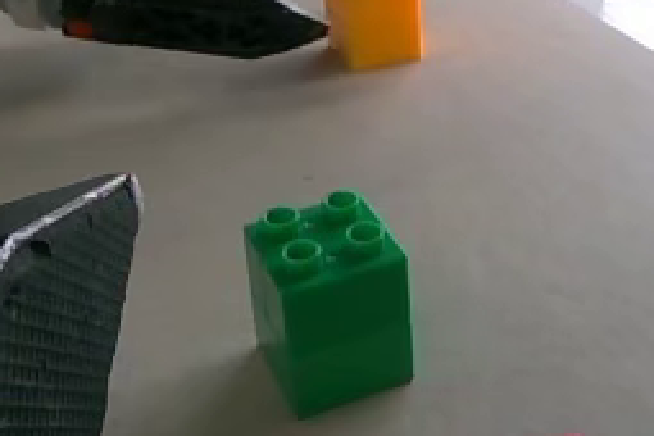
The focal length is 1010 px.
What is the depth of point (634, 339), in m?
0.250
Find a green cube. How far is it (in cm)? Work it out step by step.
Position in the image: (327, 262)
Edge pixels: (309, 210), (357, 396)
Span in pixels = sqrt((357 - 309)^2 + (396 - 210)^2) = 192 px
True span ≈ 4.5 cm
Depth = focal length * true span / span in pixels = 1010 * 4.5 / 192 = 23.7 cm
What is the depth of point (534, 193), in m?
0.312
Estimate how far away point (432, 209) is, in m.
0.308
